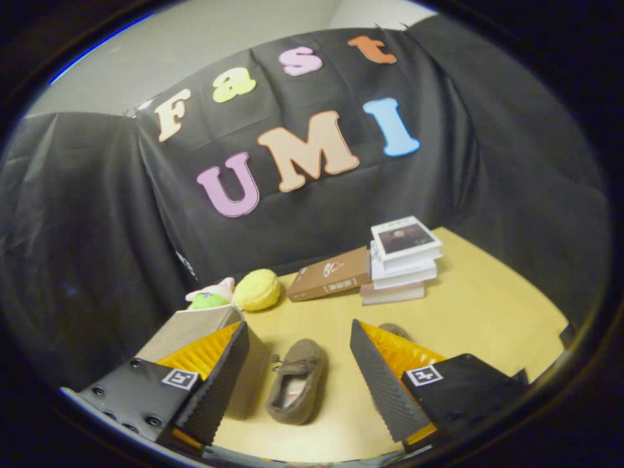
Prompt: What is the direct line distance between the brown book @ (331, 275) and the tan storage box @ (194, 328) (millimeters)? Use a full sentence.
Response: In the real scene, the brown book @ (331, 275) and the tan storage box @ (194, 328) are separated by 426 mm, point to point.

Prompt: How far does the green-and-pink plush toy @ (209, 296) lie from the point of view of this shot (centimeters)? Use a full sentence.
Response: The camera sees the green-and-pink plush toy @ (209, 296) at a depth of 68.0 cm.

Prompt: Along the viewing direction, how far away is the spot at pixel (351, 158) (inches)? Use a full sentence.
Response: From the viewpoint of this photo, the spot at pixel (351, 158) is 34.1 in away.

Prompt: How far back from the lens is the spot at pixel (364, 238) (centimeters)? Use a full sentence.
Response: Looking through the camera, the spot at pixel (364, 238) is about 96.7 cm away.

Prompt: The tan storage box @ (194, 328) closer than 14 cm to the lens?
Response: No

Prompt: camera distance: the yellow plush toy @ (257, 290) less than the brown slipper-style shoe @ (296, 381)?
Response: No

